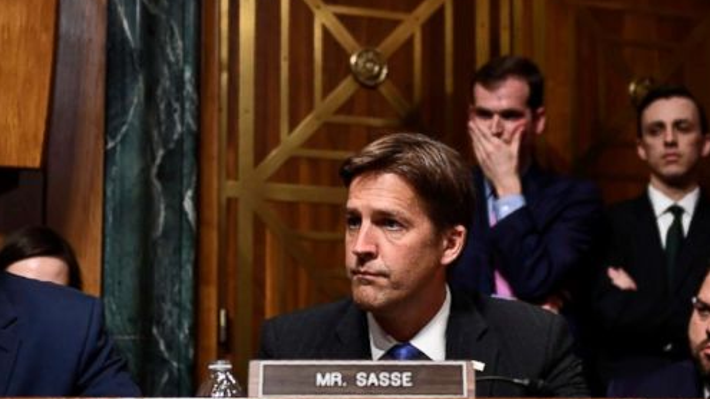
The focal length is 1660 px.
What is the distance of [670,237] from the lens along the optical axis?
4555 millimetres

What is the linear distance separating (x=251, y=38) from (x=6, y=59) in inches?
34.9

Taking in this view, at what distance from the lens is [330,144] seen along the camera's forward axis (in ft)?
16.2

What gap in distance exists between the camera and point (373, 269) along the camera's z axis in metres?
2.96

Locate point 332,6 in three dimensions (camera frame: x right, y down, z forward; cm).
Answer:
(-7, -58, 497)

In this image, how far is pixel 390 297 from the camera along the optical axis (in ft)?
9.69

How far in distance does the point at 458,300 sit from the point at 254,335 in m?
1.72

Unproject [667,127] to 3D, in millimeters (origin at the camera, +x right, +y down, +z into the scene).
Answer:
(876, -203, 4617)

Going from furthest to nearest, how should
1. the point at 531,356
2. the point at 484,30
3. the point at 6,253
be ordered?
the point at 484,30 > the point at 6,253 > the point at 531,356

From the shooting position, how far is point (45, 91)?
4.19 meters

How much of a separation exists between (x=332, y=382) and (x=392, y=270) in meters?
0.93

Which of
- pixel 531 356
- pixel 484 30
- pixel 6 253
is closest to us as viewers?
pixel 531 356

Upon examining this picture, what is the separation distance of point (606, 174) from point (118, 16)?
5.35ft

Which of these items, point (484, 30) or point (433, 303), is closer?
point (433, 303)

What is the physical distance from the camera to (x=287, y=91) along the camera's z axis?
192 inches

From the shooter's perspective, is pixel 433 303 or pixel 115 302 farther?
pixel 115 302

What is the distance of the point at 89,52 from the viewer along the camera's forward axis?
4.55m

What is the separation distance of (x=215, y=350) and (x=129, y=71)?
807 mm

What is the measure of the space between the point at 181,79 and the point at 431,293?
1796 mm

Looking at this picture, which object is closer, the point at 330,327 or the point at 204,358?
the point at 330,327

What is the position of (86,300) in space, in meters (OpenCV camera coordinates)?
(-0.46, 0.17, 2.87)

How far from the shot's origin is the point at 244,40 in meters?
4.83

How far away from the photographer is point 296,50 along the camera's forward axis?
4.91 metres
